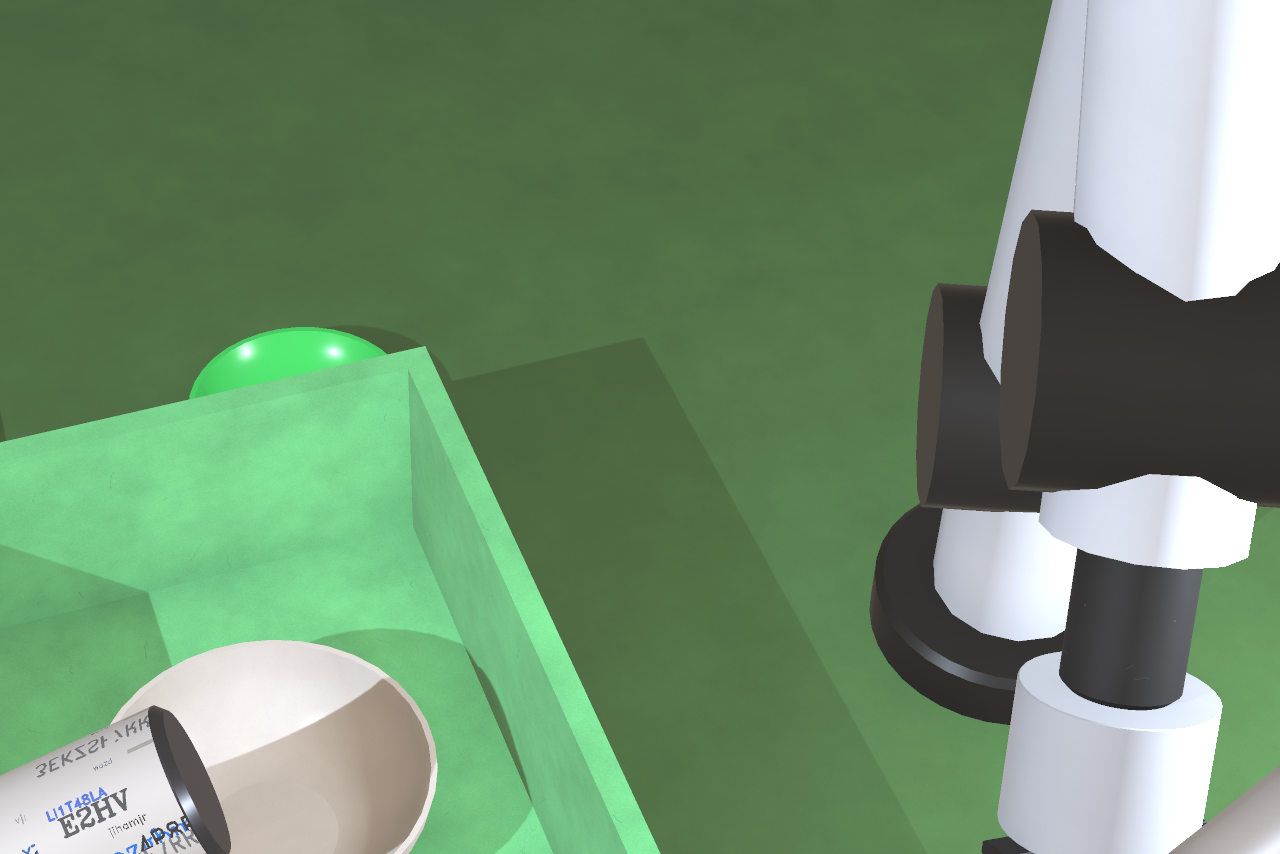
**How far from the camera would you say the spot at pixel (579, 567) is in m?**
~1.369 m.

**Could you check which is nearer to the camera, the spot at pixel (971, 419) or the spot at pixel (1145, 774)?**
The spot at pixel (1145, 774).

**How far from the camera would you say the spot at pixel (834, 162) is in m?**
~1.616 m.

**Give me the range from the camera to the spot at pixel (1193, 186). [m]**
~0.932 m.

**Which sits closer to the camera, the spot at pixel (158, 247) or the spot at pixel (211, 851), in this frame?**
The spot at pixel (211, 851).

